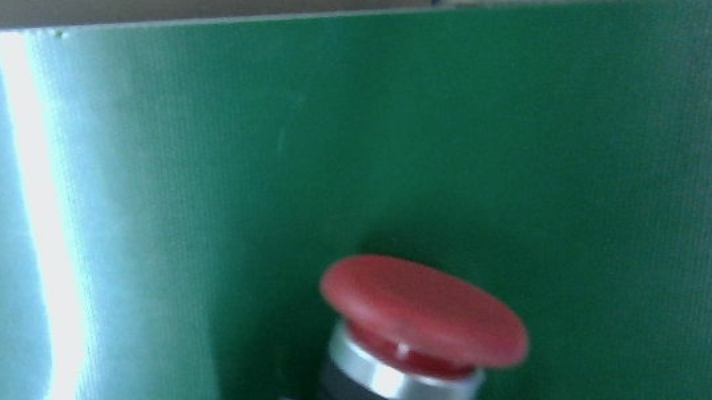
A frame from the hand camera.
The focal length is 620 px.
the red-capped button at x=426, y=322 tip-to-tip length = 0.043 m
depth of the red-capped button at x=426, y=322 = 0.119 m
